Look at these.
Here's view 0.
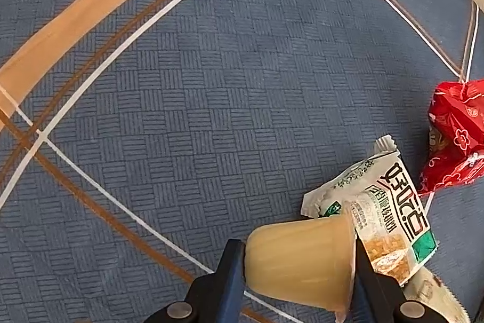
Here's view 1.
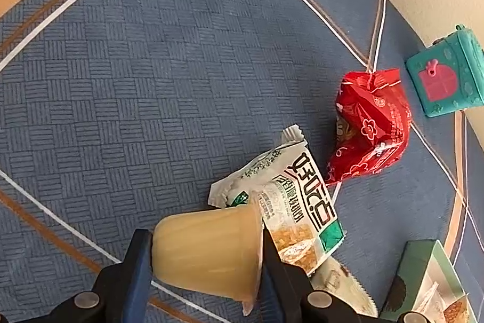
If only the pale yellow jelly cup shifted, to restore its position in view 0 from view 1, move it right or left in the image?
right
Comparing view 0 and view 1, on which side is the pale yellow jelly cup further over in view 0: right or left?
right
